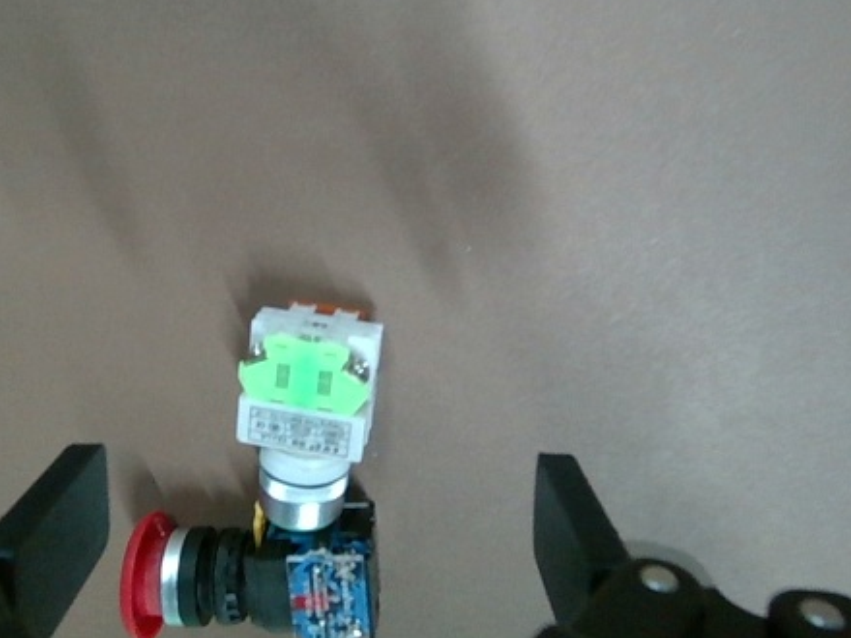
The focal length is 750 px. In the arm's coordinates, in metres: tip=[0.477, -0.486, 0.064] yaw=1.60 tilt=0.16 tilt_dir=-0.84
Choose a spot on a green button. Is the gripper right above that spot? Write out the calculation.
Green button: at (308, 410)
Where the gripper would land: (351, 412)
Error right in the image ~ -0.012 m
Error up in the image ~ 0.000 m
Image right, in the arm's axes = (cos(yaw), sin(yaw)) = (cos(1.60), sin(1.60)) = (-0.029, 1.000)
Image up, in the arm's axes = (-sin(yaw), cos(yaw)) = (-1.000, -0.029)
Move = error right * image right + error up * image up = -0.012 * (-0.029, 1.000) + 0.000 * (-1.000, -0.029) = (0.000, -0.012) m
Target = tip + move = (0.477, -0.486) + (0.000, -0.012) = (0.477, -0.498) m
Length of the move = sqrt(0.000**2 + (-0.012)**2) = 0.012 m
Lined up (within 0.02 m)? 0.012 < 0.02, so yes
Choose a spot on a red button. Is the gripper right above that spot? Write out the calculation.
Red button: at (254, 584)
Where the gripper would land: (351, 412)
Error right in the image ~ -0.031 m
Error up in the image ~ -0.059 m
Image right, in the arm's axes = (cos(yaw), sin(yaw)) = (cos(1.60), sin(1.60)) = (-0.029, 1.000)
Image up, in the arm's axes = (-sin(yaw), cos(yaw)) = (-1.000, -0.029)
Move = error right * image right + error up * image up = -0.031 * (-0.029, 1.000) + (-0.059) * (-1.000, -0.029) = (0.060, -0.029) m
Target = tip + move = (0.477, -0.486) + (0.060, -0.029) = (0.537, -0.515) m
Length of the move = sqrt(0.060**2 + (-0.029)**2) = 0.067 m
Lined up (within 0.02 m)? 0.067 >= 0.02, so no
